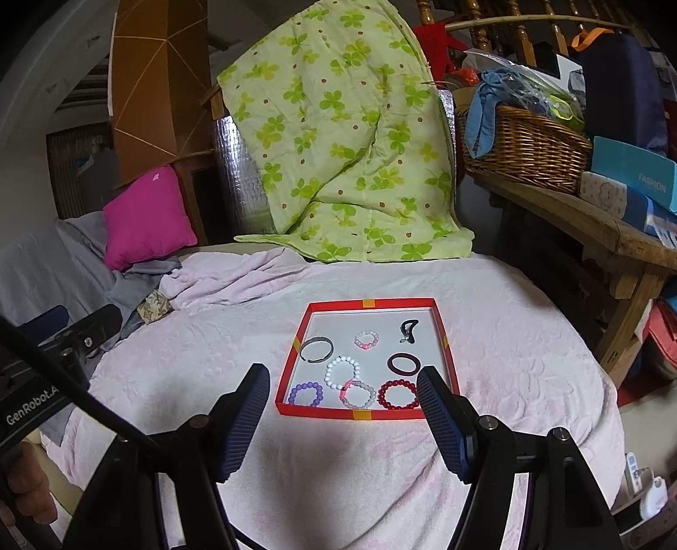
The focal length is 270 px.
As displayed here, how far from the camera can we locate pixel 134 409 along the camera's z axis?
369mm

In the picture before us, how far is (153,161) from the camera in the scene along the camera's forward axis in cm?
86.1

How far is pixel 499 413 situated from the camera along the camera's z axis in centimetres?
30.6

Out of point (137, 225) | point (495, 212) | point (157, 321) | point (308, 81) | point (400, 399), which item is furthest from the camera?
point (495, 212)

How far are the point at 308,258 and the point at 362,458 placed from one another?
0.675 meters

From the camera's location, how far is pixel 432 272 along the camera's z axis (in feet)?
2.336

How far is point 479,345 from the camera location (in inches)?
17.22

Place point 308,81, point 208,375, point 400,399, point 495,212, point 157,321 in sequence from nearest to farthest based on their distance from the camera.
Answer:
1. point 400,399
2. point 208,375
3. point 157,321
4. point 308,81
5. point 495,212

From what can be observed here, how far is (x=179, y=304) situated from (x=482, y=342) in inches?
32.43

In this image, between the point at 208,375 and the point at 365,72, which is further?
the point at 365,72

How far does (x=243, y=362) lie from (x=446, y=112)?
1.048 metres

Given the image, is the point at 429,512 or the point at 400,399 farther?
the point at 400,399

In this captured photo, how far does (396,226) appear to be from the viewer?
35.97 inches

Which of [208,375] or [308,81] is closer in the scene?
[208,375]

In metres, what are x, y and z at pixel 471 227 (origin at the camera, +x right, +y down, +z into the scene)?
(0.587, -0.219, 1.082)

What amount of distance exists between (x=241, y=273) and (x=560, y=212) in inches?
32.30

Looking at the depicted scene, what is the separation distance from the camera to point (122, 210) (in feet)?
2.543

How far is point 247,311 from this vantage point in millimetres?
649

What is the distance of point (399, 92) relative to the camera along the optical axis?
32.34 inches

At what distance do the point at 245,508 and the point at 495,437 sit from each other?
337 millimetres

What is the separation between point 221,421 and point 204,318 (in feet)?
2.121

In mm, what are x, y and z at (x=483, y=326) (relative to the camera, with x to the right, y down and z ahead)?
(293, 100, 482)

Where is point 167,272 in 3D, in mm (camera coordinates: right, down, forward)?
(-581, -20, 787)
